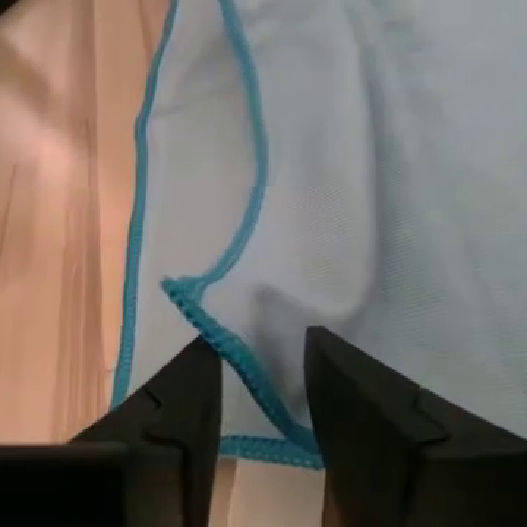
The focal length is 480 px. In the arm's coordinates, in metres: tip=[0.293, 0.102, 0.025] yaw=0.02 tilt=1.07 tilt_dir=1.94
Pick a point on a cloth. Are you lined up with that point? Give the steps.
Cloth: at (410, 180)
Spot straight below the gripper: (323, 397)
Error right in the image ≈ 0.039 m
Error up in the image ≈ 0.067 m
Image right, in the arm's axes = (cos(yaw), sin(yaw)) = (cos(0.02), sin(0.02)) = (1.000, 0.020)
Image up, in the arm's axes = (-sin(yaw), cos(yaw)) = (-0.020, 1.000)
Move = error right × image right + error up × image up = 0.039 × (1.000, 0.020) + 0.067 × (-0.020, 1.000) = (0.038, 0.068) m
Target = tip + move = (0.293, 0.102) + (0.038, 0.068) = (0.331, 0.170) m
Length of the move = √(0.038² + 0.068²) = 0.078 m
Lined up (within 0.02 m)? 0.078 ≥ 0.02, so no
